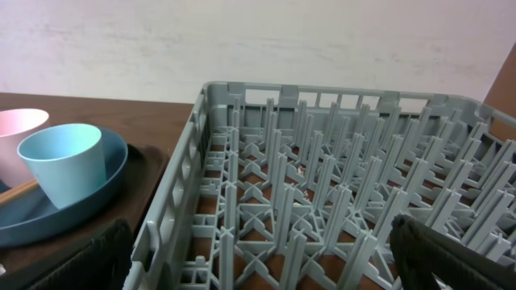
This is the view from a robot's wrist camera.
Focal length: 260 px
### Would lining up on the light-blue cup at pixel (x=52, y=152) mean heading right? (yes/no)
no

### Distance the end effector must still advance to come level with the light-blue cup at pixel (x=52, y=152)? (Unit: cm) Roughly is fine. Just the number.
20

